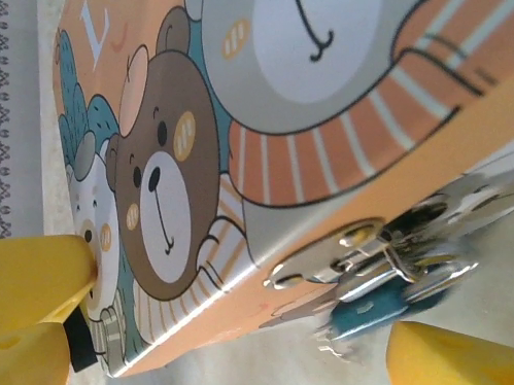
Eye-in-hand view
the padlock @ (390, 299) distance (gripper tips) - 0.038 metres
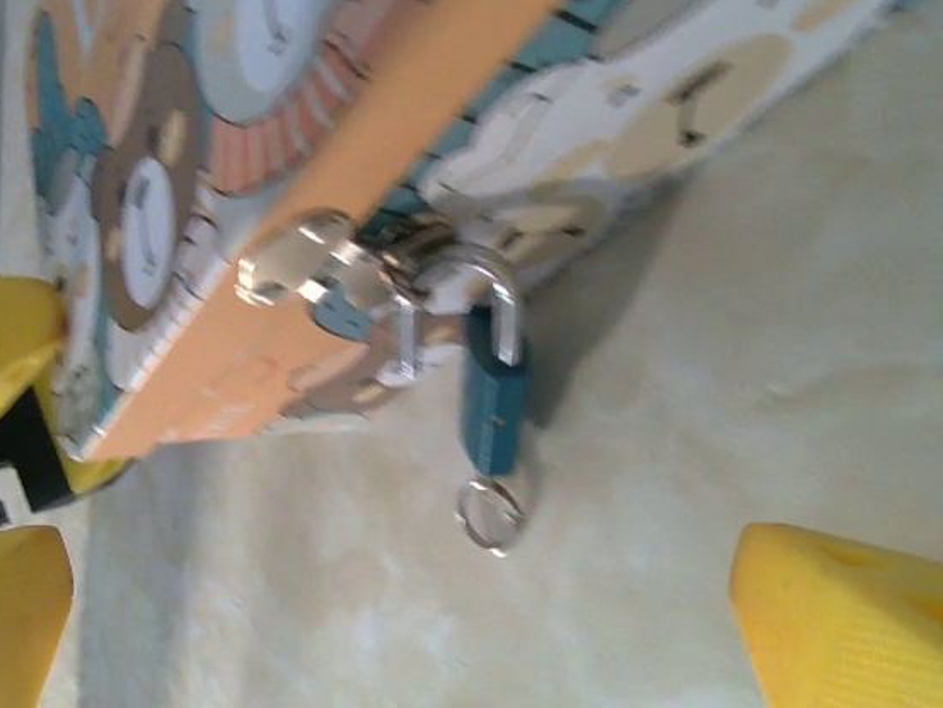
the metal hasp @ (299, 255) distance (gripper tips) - 0.045 metres
